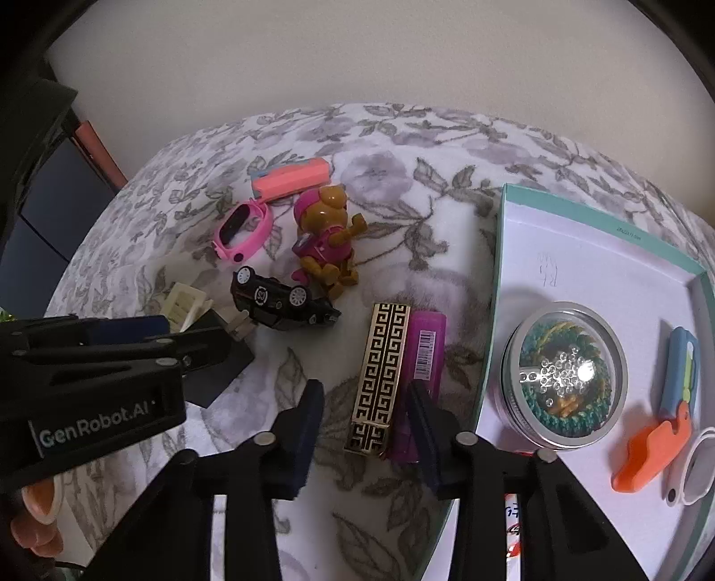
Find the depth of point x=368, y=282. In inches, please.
6.9 inches.
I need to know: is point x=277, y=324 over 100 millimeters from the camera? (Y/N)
Y.
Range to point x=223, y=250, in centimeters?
19.7 centimeters.
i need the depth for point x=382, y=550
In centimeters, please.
10.3 centimeters.
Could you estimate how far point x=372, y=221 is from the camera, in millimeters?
198 millimeters.
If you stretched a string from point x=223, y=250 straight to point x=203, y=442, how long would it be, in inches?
5.7 inches.
